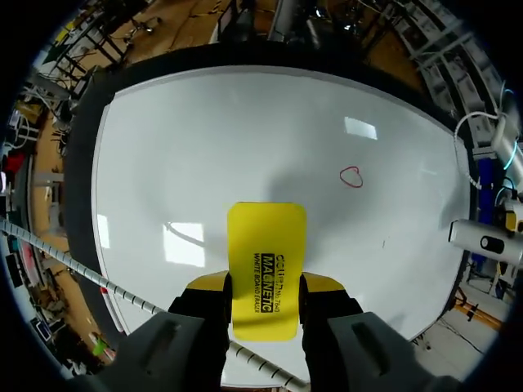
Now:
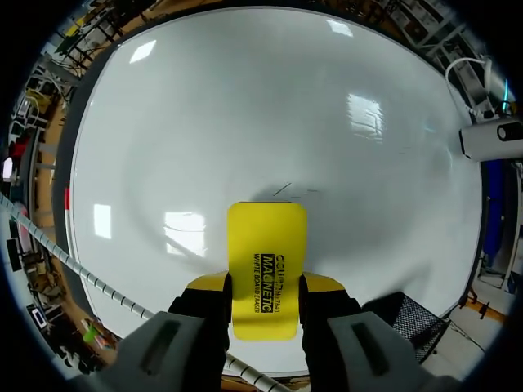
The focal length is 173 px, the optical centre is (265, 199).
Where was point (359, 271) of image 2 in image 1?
hidden
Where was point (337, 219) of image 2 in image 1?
hidden
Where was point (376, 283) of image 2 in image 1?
hidden
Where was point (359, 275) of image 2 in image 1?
hidden
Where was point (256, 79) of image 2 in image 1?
hidden
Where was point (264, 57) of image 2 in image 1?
[305, 185]
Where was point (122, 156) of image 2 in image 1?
[173, 276]
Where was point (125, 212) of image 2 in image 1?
hidden
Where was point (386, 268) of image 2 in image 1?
hidden
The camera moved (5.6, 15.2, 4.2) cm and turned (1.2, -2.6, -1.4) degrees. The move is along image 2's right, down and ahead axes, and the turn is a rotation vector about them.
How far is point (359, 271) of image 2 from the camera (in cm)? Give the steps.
Same point in image 1: hidden, so can't triangulate
Estimated depth: about 15.0 cm
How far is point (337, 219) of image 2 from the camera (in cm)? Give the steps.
Same point in image 1: hidden, so can't triangulate
Estimated depth: about 14.9 cm
